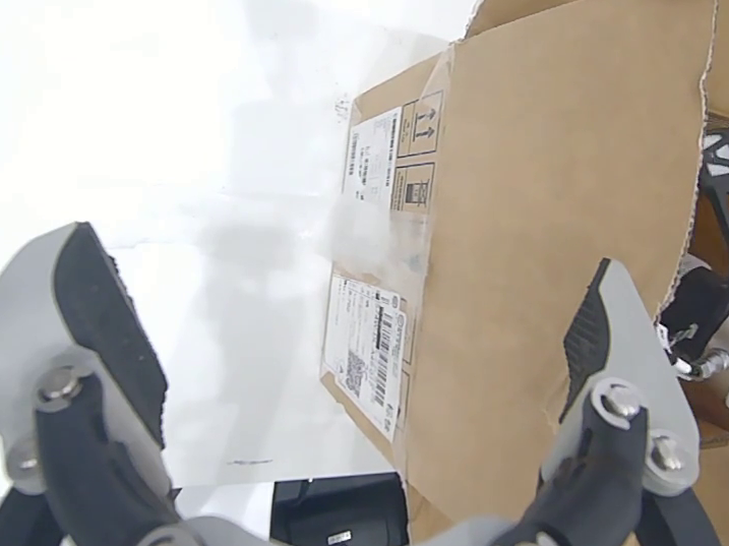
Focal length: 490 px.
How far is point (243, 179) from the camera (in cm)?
37.4
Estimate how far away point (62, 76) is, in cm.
32.4
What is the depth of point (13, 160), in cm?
31.9
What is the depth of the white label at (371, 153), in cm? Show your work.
True span ≈ 6.1 cm
Edges: (365, 202), (376, 116)
Span in the image = √((376 − 365)² + (202 − 116)²) = 87 px
Depth = focal length × true span ÷ span in the image = 490 × 6.1 ÷ 87 = 34.4 cm
